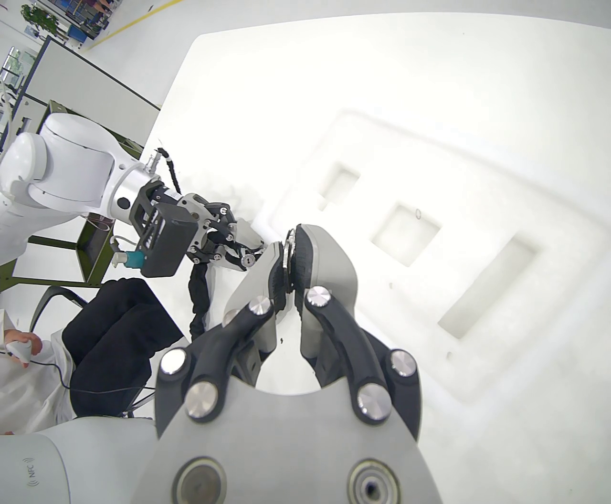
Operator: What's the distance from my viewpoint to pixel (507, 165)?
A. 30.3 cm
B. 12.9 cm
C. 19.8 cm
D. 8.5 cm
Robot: C. 19.8 cm
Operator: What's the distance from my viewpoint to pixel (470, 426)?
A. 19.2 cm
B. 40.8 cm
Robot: A. 19.2 cm
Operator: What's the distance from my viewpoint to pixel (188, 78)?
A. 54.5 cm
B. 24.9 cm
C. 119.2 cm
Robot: A. 54.5 cm
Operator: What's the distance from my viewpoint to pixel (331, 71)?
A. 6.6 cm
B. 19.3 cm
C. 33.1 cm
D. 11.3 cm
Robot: C. 33.1 cm
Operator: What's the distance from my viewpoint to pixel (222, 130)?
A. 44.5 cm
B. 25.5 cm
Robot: A. 44.5 cm
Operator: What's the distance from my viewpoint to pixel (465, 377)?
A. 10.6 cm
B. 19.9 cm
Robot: B. 19.9 cm
